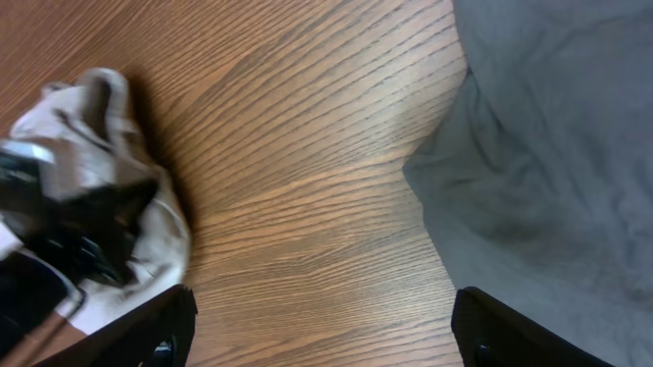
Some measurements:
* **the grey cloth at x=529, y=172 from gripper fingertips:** 8 inches.
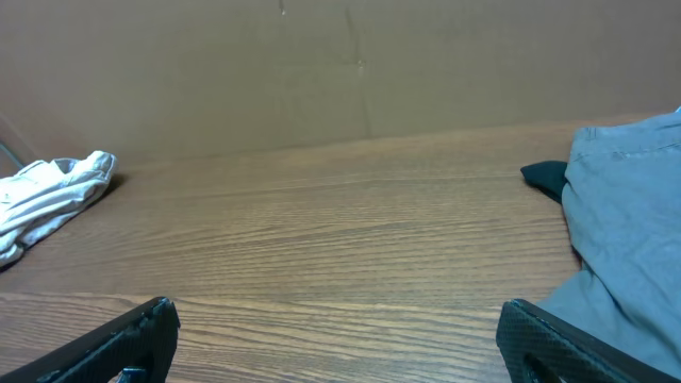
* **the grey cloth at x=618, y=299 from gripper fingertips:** 10 inches.
